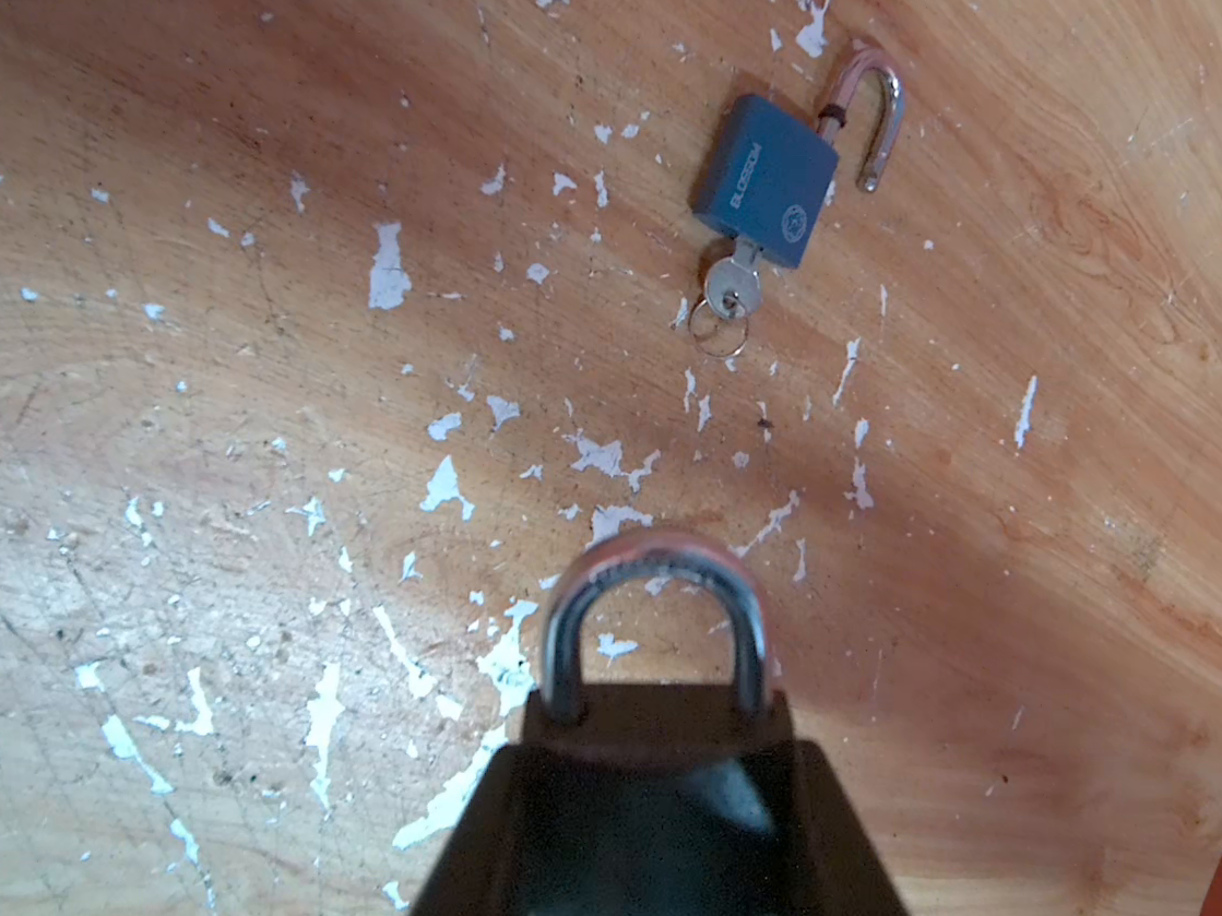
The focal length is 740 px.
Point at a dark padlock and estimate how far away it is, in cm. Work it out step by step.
Location: (657, 808)
Endpoints: (523, 733), (774, 747)
Size in the image = sqrt((774 - 523)**2 + (747 - 733)**2) = 251 px
Actual size ~ 2.9 cm
Depth = focal length * actual size / size in the image = 740 * 2.9 / 251 = 8.5 cm
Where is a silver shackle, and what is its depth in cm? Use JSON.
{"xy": [643, 554], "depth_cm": 8.1}
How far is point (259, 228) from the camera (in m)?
0.163
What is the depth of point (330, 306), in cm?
17.2
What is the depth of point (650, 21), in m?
0.198
